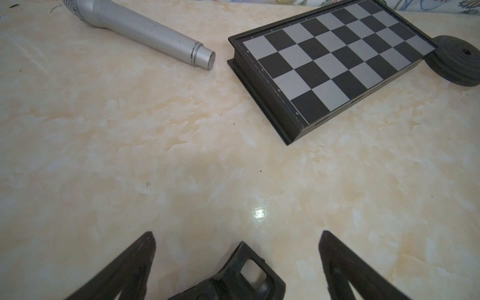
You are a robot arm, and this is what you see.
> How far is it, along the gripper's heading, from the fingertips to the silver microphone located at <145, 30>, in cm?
about 20 cm
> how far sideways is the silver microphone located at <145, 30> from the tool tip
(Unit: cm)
12 cm to the left
